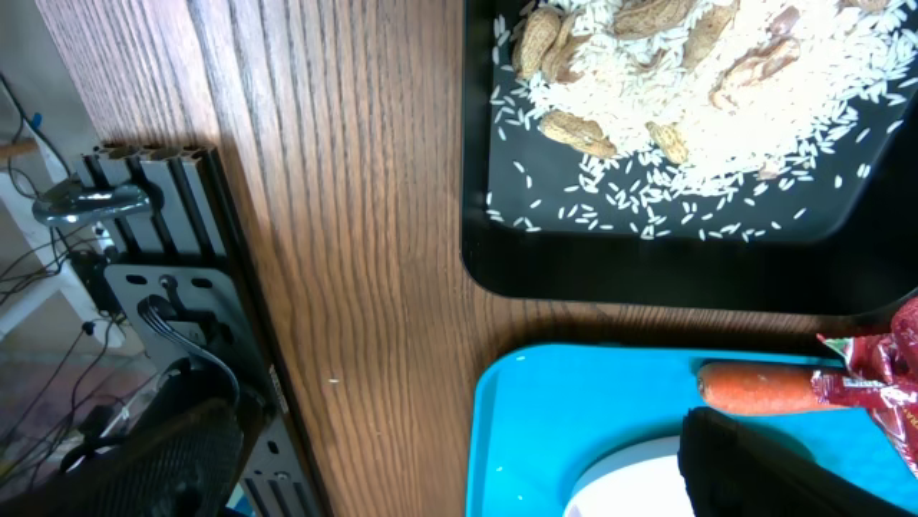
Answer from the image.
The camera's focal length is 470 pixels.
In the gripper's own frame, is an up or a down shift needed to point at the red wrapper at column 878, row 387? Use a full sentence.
In gripper coordinates, the vertical direction toward the red wrapper at column 878, row 387 is down.

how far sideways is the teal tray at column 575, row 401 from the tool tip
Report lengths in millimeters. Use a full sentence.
The left/right gap between the gripper fingers and the teal tray at column 575, row 401 measures 76 millimeters right.

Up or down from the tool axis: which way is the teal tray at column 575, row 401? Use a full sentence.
To aim directly at the teal tray at column 575, row 401, the end effector must shift, in its own frame, down.

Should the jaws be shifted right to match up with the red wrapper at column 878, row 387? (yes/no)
yes

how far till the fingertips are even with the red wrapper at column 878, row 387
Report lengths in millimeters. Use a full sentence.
Projected onto the approach axis, the distance from the fingertips to the red wrapper at column 878, row 387 comes to 101 millimeters.

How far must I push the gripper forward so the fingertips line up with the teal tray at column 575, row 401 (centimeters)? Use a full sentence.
Only counting the approach direction, the teal tray at column 575, row 401 is forward of the fingertip plane by 16.1 centimeters.

